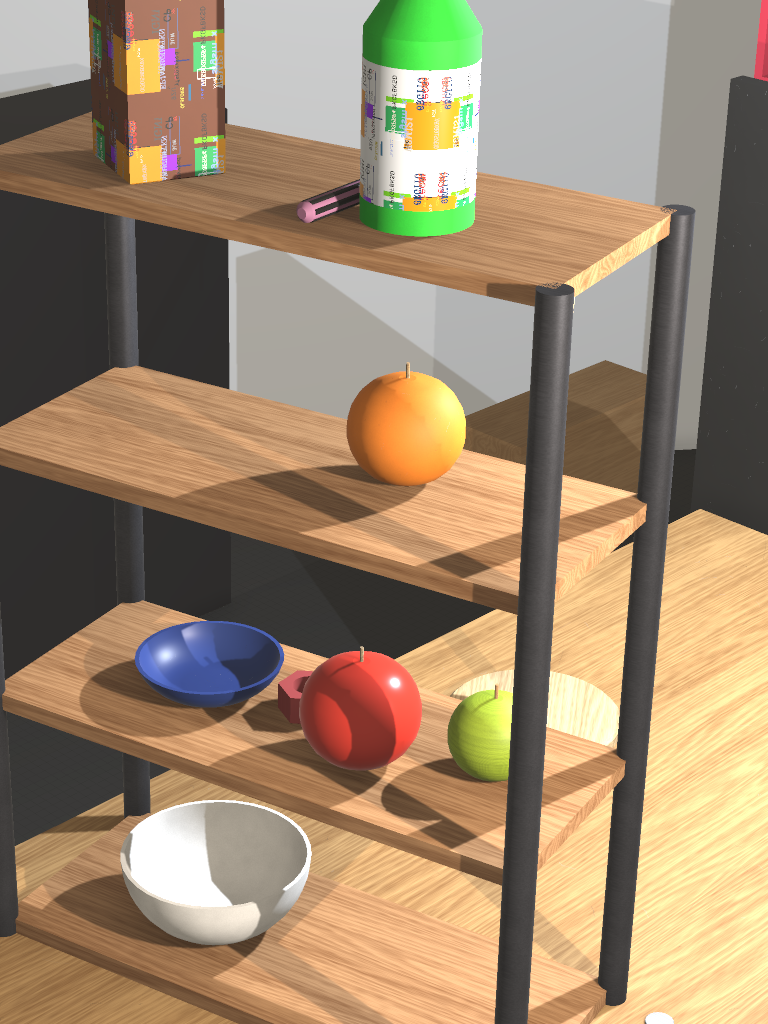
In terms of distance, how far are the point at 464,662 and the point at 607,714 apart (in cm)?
16.4

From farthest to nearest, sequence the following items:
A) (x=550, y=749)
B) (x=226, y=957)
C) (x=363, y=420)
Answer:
(x=226, y=957)
(x=550, y=749)
(x=363, y=420)

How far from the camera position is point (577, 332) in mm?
4042

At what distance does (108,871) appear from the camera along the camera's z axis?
5.557ft

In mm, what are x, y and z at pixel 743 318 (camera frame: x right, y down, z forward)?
(360, -194, 2214)

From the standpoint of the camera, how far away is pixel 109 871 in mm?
1694

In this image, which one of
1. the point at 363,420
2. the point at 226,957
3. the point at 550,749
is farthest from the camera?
the point at 226,957

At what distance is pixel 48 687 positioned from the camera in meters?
1.563

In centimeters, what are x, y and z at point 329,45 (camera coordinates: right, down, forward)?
(-9.2, -78.6, 372.3)

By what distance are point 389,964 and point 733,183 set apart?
932mm

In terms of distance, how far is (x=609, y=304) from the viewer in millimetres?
4030

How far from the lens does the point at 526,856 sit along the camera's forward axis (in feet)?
4.438

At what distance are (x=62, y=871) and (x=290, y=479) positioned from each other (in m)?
0.437

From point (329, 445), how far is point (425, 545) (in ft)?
0.522

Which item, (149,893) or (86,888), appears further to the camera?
(86,888)

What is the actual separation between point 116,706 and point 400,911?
0.925 ft

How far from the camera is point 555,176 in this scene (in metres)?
3.902

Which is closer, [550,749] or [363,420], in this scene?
[363,420]

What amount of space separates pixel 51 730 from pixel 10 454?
1.818 meters

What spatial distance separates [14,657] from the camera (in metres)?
3.277

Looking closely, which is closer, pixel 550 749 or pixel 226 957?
pixel 550 749

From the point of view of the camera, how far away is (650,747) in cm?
189.8

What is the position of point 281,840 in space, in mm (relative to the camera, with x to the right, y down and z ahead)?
(-77, 248, 1666)
